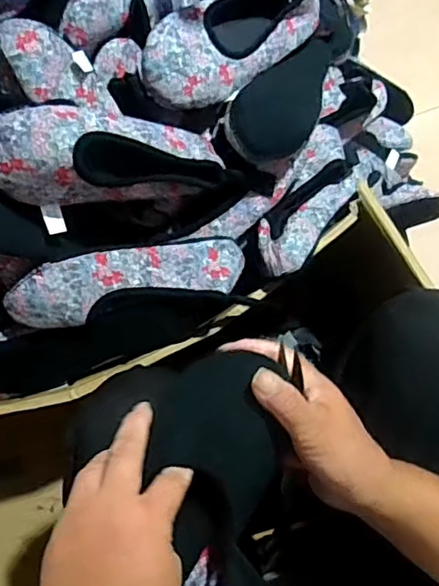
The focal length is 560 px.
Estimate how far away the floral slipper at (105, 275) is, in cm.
60.3
